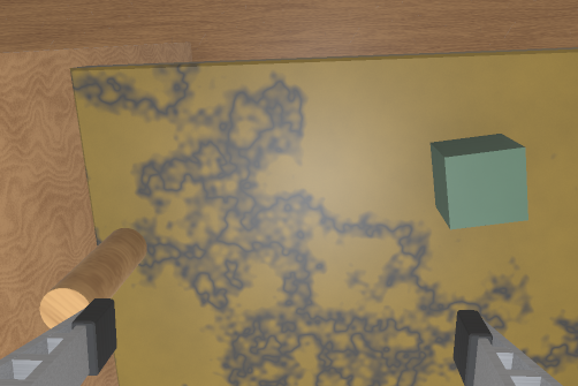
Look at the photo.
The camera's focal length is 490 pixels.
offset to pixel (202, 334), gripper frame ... 8 cm left, 13 cm down and 20 cm forward
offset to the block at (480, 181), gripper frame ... 11 cm right, 1 cm up and 15 cm forward
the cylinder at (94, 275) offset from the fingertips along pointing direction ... 13 cm
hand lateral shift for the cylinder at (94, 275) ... 12 cm left
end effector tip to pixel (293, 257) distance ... 21 cm
